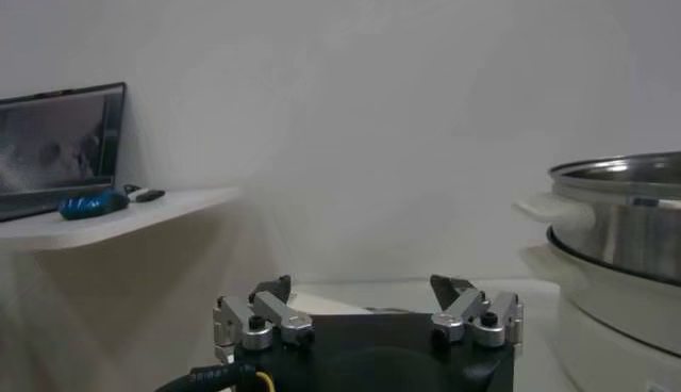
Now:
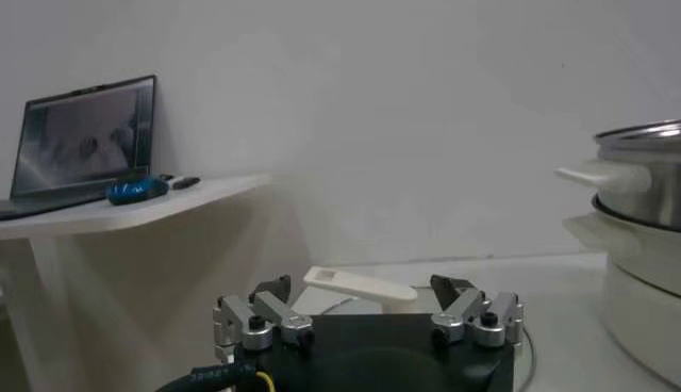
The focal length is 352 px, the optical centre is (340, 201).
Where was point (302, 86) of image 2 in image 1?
[276, 102]
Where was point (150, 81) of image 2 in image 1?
[120, 88]
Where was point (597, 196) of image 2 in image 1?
[551, 228]
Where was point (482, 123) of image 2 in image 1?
[451, 146]
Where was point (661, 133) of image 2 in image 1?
[609, 168]
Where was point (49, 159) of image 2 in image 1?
[7, 164]
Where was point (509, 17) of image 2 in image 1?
[478, 46]
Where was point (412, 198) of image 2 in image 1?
[381, 218]
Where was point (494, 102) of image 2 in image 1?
[463, 127]
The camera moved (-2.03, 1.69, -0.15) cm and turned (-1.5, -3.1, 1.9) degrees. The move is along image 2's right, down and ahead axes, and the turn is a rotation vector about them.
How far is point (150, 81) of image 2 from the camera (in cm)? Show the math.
Match in image 1: (120, 88)
Lens distortion: small
Without the rotation = (120, 88) rotated by (1.5, 3.1, -1.9) degrees = (140, 88)
Shift in x = 140 - 150 = -10 px
Pixels from centre = 140 - 340 = -200 px
Depth = (focal length * move right - pixels from centre * move ahead) / shift = (352 * (-2.03) - (-200) * (-0.15)) / (-10) = (-714.56 - 30) / (-10) = -744.56 / (-10) = 74.5 cm
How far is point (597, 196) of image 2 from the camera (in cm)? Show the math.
Match in image 1: (551, 228)
Lens distortion: small
Without the rotation = (551, 228) rotated by (1.5, 3.1, -1.9) degrees = (578, 212)
Shift in x = 578 - 597 = -19 px
Pixels from centre = 578 - 340 = 238 px
Depth = (focal length * move right - pixels from centre * move ahead) / shift = (352 * (-2.03) - 238 * (-0.15)) / (-19) = (-714.56 - (-35.7)) / (-19) = -678.86 / (-19) = 35.7 cm
